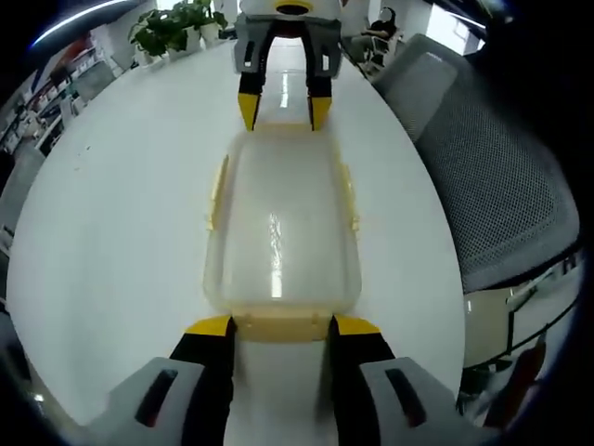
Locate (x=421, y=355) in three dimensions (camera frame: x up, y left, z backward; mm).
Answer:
(-108, -109, -108)

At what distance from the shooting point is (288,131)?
0.203 meters

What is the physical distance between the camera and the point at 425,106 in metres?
0.237

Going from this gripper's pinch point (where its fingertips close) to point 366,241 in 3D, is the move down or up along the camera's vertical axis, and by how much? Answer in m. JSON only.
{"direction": "up", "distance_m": 0.037}

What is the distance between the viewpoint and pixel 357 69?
0.346 meters

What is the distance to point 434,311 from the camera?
12.4 cm

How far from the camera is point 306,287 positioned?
0.134 m

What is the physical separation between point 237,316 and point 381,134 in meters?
0.256

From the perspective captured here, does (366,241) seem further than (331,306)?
Yes

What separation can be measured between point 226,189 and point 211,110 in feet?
0.518

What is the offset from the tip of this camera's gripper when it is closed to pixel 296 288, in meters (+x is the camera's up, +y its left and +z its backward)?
(0.006, -0.007, -0.009)

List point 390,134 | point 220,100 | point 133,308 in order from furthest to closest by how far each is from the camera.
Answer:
1. point 220,100
2. point 390,134
3. point 133,308

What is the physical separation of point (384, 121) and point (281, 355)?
0.996ft

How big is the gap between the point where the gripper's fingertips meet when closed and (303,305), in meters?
0.013

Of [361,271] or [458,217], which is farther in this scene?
[458,217]

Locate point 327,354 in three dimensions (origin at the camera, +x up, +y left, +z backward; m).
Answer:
(-0.090, -0.025, -0.114)

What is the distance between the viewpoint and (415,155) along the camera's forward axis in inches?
8.07

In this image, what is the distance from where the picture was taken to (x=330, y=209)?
163 millimetres

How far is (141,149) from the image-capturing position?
20.2 centimetres

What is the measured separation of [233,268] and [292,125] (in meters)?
0.169

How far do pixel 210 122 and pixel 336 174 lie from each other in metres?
0.177

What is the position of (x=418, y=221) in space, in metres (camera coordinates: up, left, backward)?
(0.003, -0.124, -0.162)

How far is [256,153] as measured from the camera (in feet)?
0.620

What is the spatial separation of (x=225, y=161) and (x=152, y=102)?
11.95 inches

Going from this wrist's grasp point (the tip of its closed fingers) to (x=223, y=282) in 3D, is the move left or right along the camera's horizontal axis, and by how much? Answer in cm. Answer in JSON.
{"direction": "left", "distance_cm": 4.7}

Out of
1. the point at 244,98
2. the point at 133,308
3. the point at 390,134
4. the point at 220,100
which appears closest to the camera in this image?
the point at 133,308

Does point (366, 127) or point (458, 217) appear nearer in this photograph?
point (458, 217)
